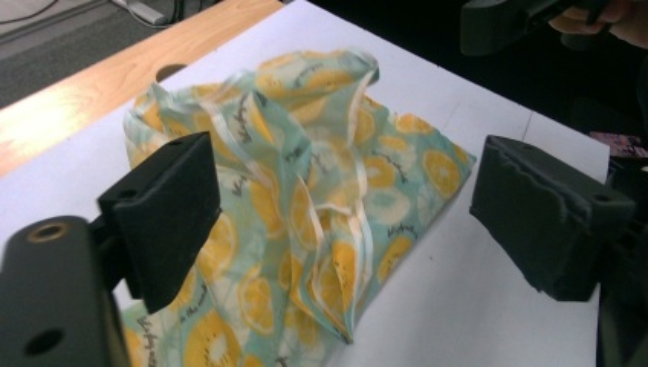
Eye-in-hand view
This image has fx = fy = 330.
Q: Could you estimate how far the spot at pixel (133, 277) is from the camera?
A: 7.1 centimetres
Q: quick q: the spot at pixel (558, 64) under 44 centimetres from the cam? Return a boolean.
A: false
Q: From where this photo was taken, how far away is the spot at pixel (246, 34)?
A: 46.2 centimetres
